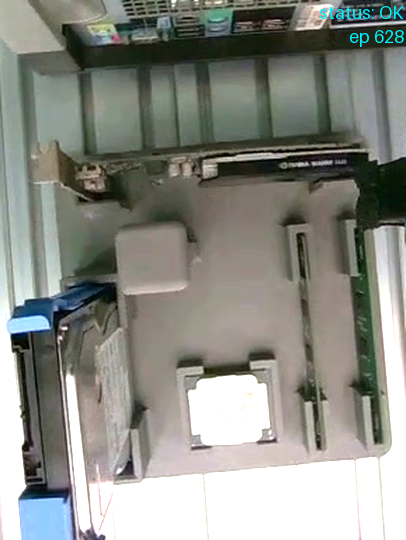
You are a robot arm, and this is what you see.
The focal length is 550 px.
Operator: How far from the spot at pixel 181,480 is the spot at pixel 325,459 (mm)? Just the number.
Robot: 96
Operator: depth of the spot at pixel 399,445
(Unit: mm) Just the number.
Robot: 378
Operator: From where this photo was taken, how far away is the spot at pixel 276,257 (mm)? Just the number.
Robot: 360
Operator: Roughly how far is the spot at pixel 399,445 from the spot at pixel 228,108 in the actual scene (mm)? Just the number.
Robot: 254
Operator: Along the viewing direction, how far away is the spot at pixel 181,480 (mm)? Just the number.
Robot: 380
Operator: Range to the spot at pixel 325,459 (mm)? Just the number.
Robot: 372
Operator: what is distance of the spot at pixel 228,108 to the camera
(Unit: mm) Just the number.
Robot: 364
